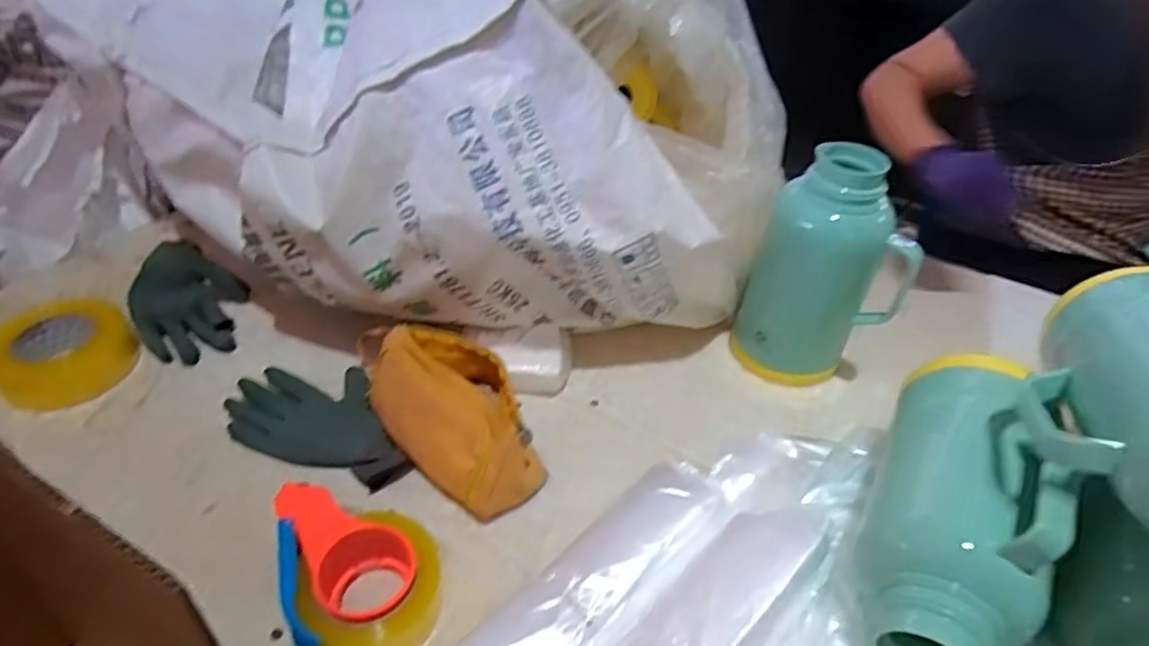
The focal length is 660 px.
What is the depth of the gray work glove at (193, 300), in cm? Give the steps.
Edge pixels: (185, 240), (185, 365)
Physical span: about 15.5 cm
Span in the image = 365 - 240 = 125 px
Distance = focal length * physical span / span in the image = 660 * 15.5 / 125 = 81.8 cm
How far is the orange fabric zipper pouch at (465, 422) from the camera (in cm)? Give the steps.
Edge pixels: (411, 324), (489, 521)
Physical span: about 21.2 cm
Span in the image = sqrt((489 - 411)^2 + (521 - 324)^2) = 212 px
Distance = focal length * physical span / span in the image = 660 * 21.2 / 212 = 66.0 cm
